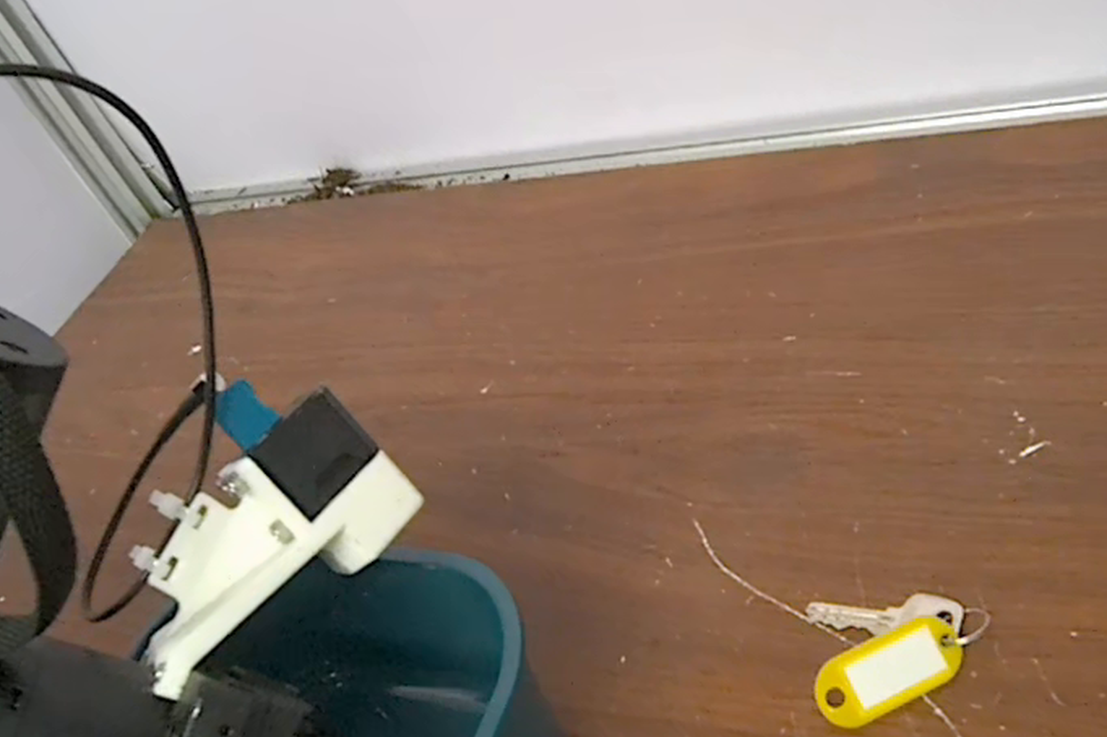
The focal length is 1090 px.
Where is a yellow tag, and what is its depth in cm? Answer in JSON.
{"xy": [906, 663], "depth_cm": 35.4}
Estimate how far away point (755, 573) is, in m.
0.414
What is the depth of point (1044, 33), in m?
0.512
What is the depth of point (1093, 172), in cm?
49.1
